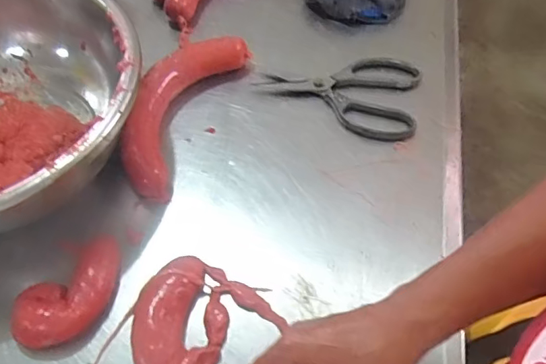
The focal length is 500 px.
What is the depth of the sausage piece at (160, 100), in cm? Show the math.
Endpoints: (234, 37), (140, 197)
Physical span ≈ 22.0 cm
Span in pixels = √((234 - 140)² + (197 - 37)²) = 186 px
Depth = focal length × physical span / span in pixels = 500 × 22.0 / 186 = 59.1 cm
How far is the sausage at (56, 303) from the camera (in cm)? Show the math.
Endpoints: (13, 337), (121, 258)
Physical span ≈ 12.8 cm
Span in pixels = √((121 - 13)² + (337 - 258)²) = 134 px
Depth = focal length × physical span / span in pixels = 500 × 12.8 / 134 = 47.8 cm
